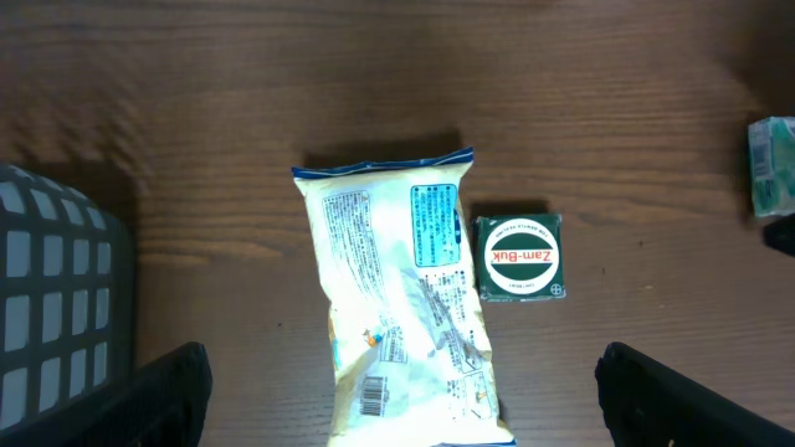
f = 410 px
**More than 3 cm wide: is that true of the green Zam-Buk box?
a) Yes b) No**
a

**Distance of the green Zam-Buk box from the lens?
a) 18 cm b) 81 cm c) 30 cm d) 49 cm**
c

